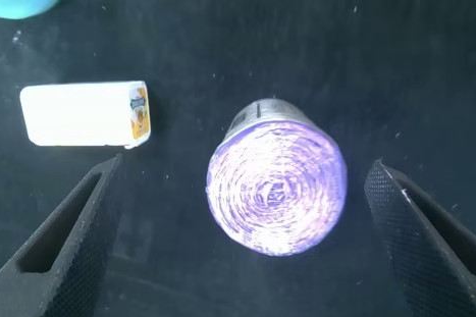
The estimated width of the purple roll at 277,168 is 6.2 cm.
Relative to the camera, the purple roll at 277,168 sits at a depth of 14.2 cm.
